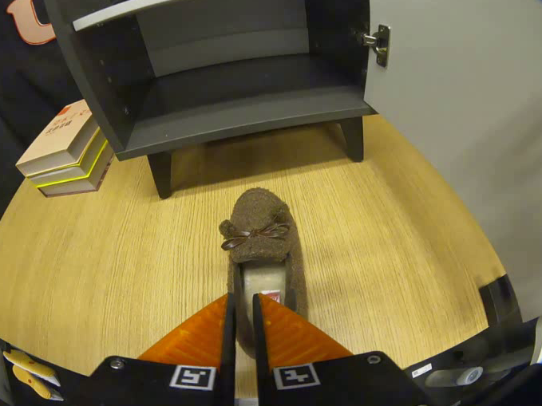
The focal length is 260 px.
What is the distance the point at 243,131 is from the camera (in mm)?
306

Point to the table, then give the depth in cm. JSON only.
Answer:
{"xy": [96, 261], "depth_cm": 31.7}

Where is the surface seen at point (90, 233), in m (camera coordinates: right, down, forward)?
(-0.292, 0.061, 0.352)

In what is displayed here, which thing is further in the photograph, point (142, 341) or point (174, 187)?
point (174, 187)

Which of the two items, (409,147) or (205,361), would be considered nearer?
(205,361)

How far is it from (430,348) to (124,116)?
0.503 m

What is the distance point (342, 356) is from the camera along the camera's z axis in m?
0.083

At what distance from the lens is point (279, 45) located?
478 millimetres

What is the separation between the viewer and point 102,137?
0.434m

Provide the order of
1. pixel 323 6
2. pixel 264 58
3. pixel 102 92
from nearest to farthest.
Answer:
pixel 102 92
pixel 323 6
pixel 264 58

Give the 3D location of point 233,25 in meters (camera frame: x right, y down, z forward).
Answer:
(-0.065, -0.418, 0.416)

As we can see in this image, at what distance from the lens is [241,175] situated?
0.418 meters

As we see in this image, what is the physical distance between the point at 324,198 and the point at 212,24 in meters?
0.450

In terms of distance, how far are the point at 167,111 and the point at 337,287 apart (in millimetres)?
362

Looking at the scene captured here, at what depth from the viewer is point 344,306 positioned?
0.264 metres

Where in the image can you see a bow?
(268, 232)

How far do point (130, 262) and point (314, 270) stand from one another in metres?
0.244

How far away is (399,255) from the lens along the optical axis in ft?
0.978

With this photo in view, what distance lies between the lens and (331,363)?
7.2cm
